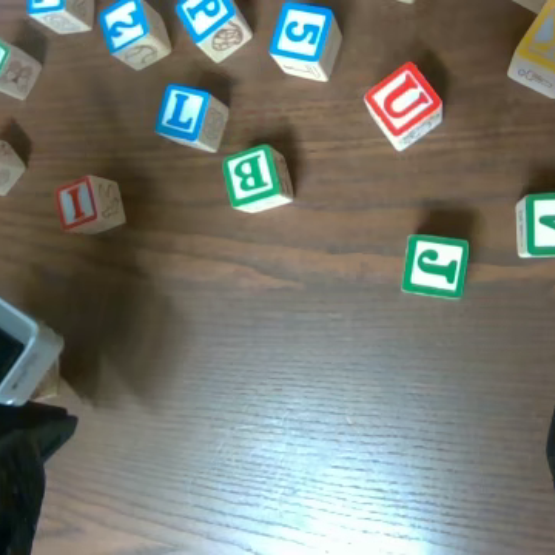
Query: Holding the camera still, in which sideways direction must the green-lettered cube @ (554, 215) be moved to be centred in the image?
Result: left
Query: Quick check: is the blue-lettered cube @ (191, 122) more than 2.6 centimeters wide?
Result: yep
Query: Across the image, toward the green-lettered cube @ (554, 215), which way does the blue-lettered cube @ (191, 122) need to go? Left or right?
Result: right
